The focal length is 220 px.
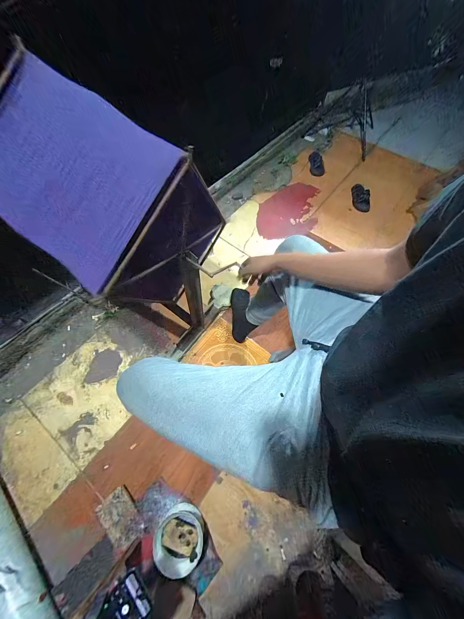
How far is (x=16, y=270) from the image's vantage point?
83.7 centimetres

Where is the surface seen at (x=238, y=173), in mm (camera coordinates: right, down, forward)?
(46, -894, 1480)

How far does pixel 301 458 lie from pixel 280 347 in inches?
29.13

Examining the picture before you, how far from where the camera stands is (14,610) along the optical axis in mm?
564

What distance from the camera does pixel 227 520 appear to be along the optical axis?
0.763 metres

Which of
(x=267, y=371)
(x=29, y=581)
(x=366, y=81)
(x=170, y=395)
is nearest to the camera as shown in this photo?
(x=170, y=395)

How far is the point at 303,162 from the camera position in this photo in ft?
5.381

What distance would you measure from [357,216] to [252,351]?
118.5cm

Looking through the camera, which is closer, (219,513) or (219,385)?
(219,385)

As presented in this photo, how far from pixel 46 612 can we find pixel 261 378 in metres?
0.863

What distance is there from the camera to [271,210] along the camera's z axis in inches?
57.48

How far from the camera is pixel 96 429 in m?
0.868

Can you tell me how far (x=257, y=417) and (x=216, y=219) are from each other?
55.3cm

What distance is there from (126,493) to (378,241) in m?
1.931

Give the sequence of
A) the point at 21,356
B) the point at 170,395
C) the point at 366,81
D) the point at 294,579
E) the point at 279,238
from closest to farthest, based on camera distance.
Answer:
1. the point at 170,395
2. the point at 294,579
3. the point at 21,356
4. the point at 279,238
5. the point at 366,81

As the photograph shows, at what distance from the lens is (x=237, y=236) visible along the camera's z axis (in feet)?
4.367

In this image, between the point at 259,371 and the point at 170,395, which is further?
the point at 259,371

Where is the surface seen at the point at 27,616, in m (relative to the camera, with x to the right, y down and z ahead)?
(-0.517, 0.774, 0.566)

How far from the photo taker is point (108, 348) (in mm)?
1015

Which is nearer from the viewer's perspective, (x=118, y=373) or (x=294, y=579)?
(x=294, y=579)

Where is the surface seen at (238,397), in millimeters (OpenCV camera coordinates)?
(11, 161, 411)

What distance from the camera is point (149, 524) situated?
0.724 metres

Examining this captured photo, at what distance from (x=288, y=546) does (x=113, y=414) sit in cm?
76.7
